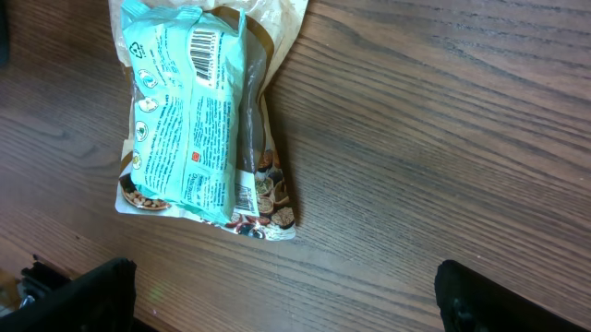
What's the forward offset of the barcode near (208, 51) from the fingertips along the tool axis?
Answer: 0.088 m more.
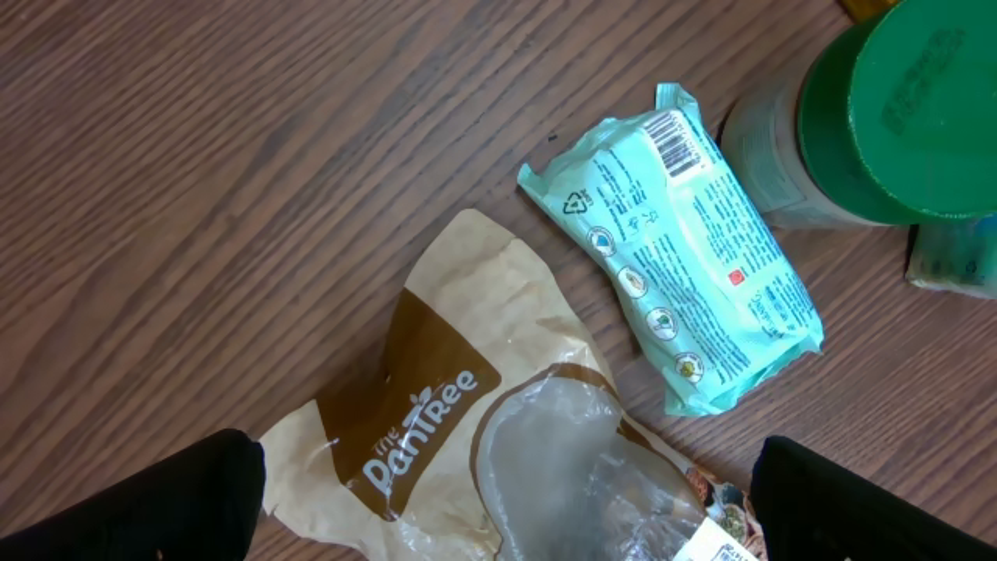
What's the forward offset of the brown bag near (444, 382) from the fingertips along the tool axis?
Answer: 0.082 m more.
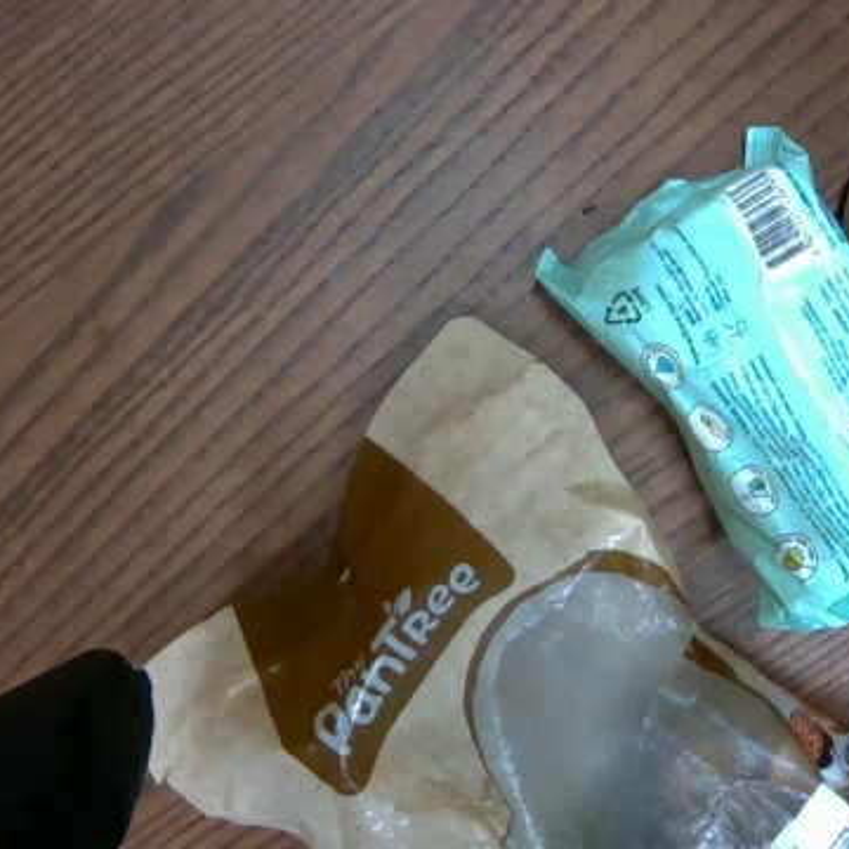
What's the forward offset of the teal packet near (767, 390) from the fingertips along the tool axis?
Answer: 0.111 m more.
